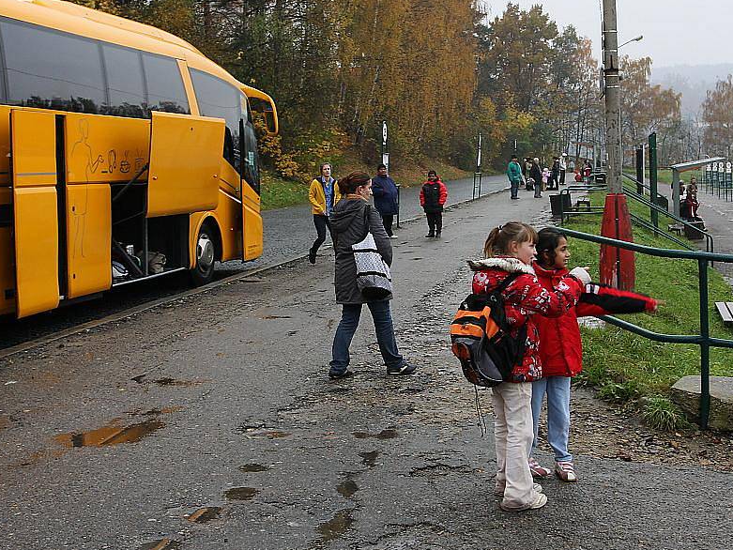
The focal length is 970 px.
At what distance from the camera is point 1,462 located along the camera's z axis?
19.8 feet

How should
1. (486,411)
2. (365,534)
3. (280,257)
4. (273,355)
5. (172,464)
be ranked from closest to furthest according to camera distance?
(365,534), (172,464), (486,411), (273,355), (280,257)

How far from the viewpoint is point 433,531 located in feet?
15.4

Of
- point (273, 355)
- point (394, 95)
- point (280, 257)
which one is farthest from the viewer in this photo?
point (394, 95)

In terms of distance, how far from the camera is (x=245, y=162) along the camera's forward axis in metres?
16.1

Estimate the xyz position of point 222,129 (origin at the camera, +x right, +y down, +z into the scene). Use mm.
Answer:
(-2080, -2114, 14063)

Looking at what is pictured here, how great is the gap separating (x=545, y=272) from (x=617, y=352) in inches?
142

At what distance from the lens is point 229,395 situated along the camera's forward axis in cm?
764

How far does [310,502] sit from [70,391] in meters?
3.46

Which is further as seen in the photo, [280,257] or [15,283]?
[280,257]

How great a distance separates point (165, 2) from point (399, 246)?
16716mm

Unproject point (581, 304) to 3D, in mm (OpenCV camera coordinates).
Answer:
(1155, 159, 5217)

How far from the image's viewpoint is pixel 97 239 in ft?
36.9

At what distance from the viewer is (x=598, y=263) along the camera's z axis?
14612 mm

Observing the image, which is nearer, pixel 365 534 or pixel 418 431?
pixel 365 534

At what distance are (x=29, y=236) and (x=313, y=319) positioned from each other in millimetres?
3268

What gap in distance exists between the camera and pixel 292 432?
654cm

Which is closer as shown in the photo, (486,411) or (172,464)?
(172,464)

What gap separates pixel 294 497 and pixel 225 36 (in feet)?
119

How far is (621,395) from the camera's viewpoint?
7.11 meters

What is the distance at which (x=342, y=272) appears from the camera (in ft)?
26.5

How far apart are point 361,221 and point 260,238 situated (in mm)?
8788

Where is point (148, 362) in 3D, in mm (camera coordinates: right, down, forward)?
(-2011, 811, 8972)
